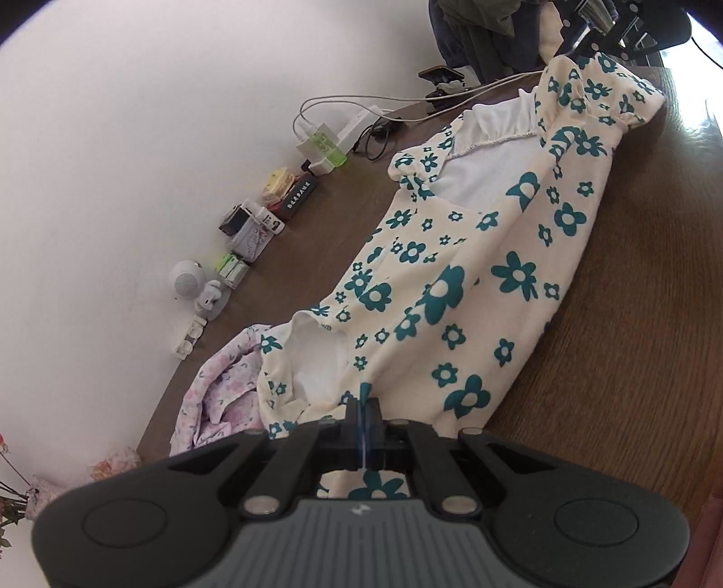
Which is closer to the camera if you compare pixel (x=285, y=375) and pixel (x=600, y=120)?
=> pixel (x=600, y=120)
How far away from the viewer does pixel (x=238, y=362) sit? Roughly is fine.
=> about 359 mm
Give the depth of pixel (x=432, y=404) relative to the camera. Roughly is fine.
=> about 165 mm
